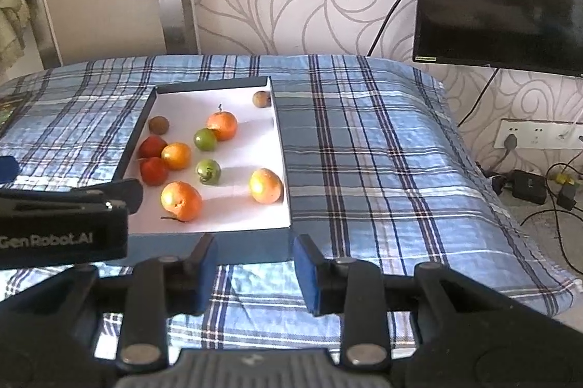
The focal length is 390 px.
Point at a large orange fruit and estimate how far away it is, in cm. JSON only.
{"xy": [180, 199], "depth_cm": 34.5}
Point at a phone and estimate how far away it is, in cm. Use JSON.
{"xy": [4, 110], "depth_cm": 61.4}
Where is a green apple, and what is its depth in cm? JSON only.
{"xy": [209, 171], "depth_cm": 39.4}
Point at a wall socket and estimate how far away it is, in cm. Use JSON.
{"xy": [532, 133], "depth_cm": 81.7}
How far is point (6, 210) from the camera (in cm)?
11.1
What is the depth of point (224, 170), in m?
0.43
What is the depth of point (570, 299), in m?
0.24
